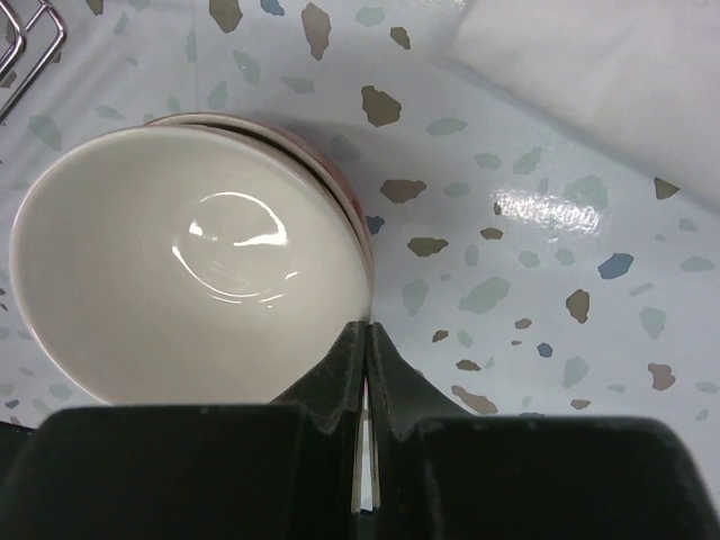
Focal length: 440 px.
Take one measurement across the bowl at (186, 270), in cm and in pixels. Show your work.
True size ~ 11.2 cm
Opposite edges: (10, 266), (362, 262)
Apparent size = sqrt((362 - 10)**2 + (266 - 262)**2) = 352 px
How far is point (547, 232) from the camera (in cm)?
20.7
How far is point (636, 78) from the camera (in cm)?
14.9
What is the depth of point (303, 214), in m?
0.178
